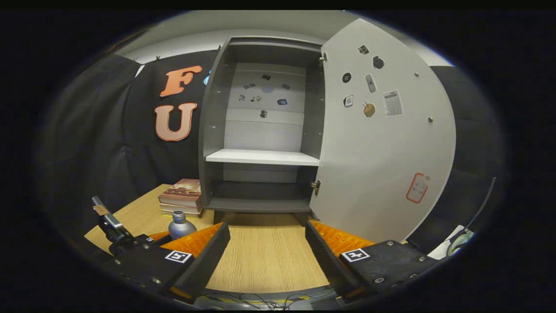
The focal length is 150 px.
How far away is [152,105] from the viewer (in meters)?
0.686

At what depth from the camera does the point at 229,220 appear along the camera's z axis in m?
0.543

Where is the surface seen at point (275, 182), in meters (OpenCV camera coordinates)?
(-0.014, 0.165, 0.835)

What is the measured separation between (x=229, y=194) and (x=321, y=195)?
38.3 centimetres

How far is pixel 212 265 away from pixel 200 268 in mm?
22

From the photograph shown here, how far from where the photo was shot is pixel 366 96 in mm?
262

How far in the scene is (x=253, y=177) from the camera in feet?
2.667

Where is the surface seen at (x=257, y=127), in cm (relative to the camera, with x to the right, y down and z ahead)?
(-10.6, -17.2, 76.1)

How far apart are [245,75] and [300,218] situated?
87.1 cm

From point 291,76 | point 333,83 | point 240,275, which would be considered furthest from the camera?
point 291,76

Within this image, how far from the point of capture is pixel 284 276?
26.7 centimetres

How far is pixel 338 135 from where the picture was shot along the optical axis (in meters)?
0.406

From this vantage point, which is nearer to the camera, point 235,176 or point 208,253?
point 208,253

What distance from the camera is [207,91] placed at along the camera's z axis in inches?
14.62

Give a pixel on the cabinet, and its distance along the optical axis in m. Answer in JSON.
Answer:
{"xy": [260, 126], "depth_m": 0.762}

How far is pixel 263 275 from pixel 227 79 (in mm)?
848

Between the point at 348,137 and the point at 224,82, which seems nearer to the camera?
the point at 348,137

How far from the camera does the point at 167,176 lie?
0.826 metres
